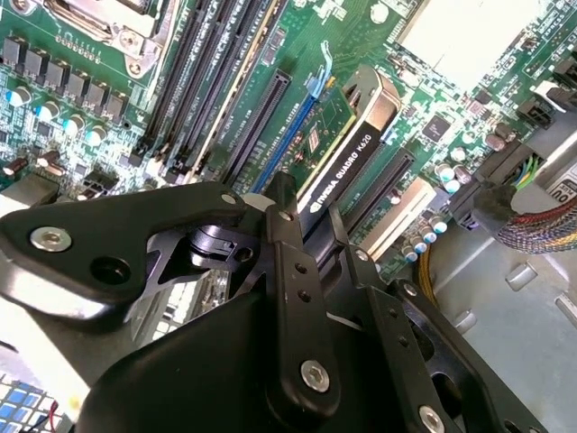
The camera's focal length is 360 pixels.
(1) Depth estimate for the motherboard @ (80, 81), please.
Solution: 18.0 cm
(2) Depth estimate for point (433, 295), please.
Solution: 21.7 cm
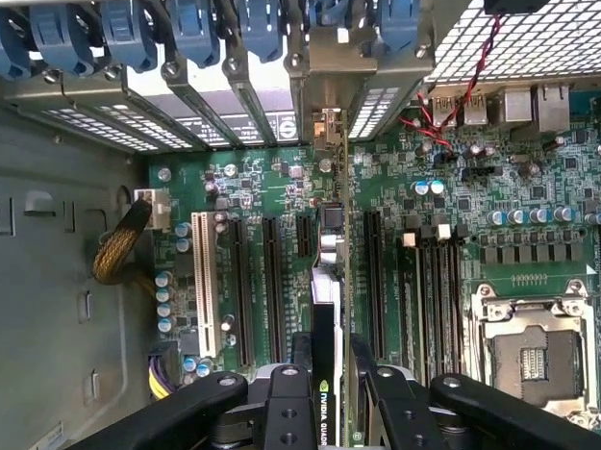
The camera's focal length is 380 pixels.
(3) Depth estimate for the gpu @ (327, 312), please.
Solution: 14.9 cm
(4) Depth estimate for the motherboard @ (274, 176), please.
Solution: 23.2 cm
